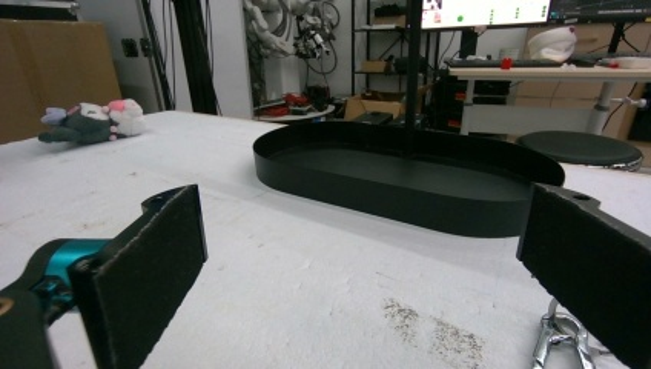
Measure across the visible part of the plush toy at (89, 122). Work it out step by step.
Physical size ≈ 5.5 cm
Edge pixels: (88, 104), (92, 142)
Apparent size = √((92 - 88)² + (142 - 104)²) = 38 px
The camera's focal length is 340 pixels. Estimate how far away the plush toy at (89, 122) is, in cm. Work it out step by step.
Depth = focal length × physical size / apparent size = 340 × 5.5 / 38 = 49.2 cm
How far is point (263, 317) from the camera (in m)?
0.175
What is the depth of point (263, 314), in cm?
17.7
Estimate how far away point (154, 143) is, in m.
0.481
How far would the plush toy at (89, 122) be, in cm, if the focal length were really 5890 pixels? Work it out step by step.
Depth = focal length × physical size / apparent size = 5890 × 5.5 / 38 = 852.5 cm
